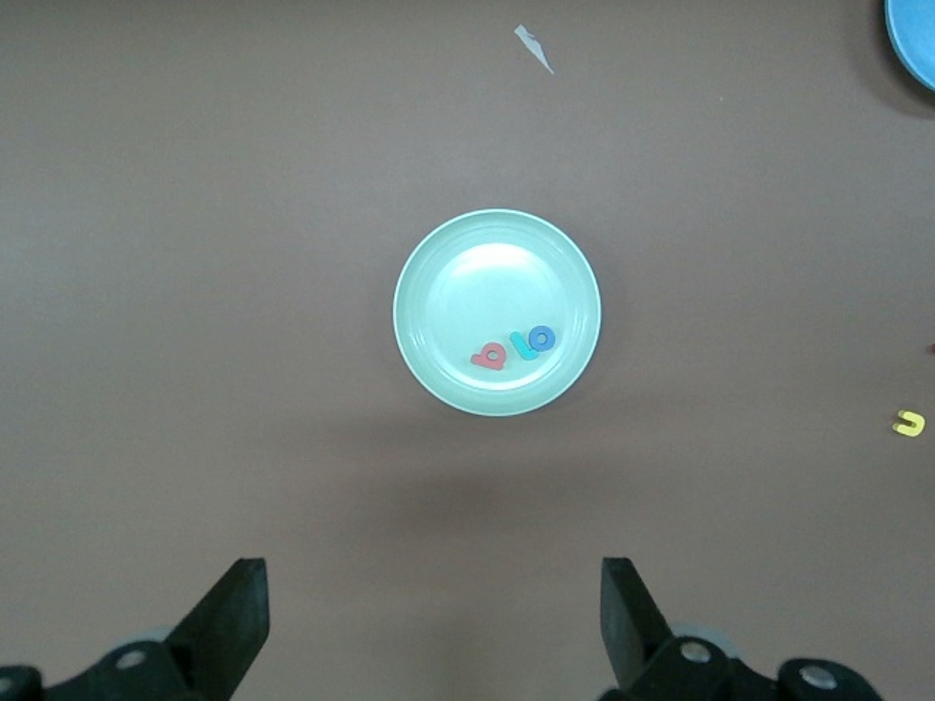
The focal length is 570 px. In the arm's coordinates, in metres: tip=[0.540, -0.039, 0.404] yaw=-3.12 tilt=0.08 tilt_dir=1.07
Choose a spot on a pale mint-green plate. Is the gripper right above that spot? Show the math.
Pale mint-green plate: at (494, 278)
Spot straight below the gripper: (478, 355)
Offset right in the image ≈ 0.018 m
Offset up in the image ≈ 0.076 m
Image right, in the arm's axes = (cos(yaw), sin(yaw)) = (cos(-3.12), sin(-3.12)) = (-1.000, -0.022)
Image up, in the arm's axes = (-sin(yaw), cos(yaw)) = (0.022, -1.000)
Move = offset right × image right + offset up × image up = 0.018 × (-1.000, -0.022) + 0.076 × (0.022, -1.000) = (-0.016, -0.076) m
Target = tip + move = (0.540, -0.039) + (-0.016, -0.076) = (0.524, -0.115) m
Distance to move = √((-0.016)² + (-0.076)²) = 0.078 m
Lined up (within 0.02 m)? 0.078 ≥ 0.02, so no
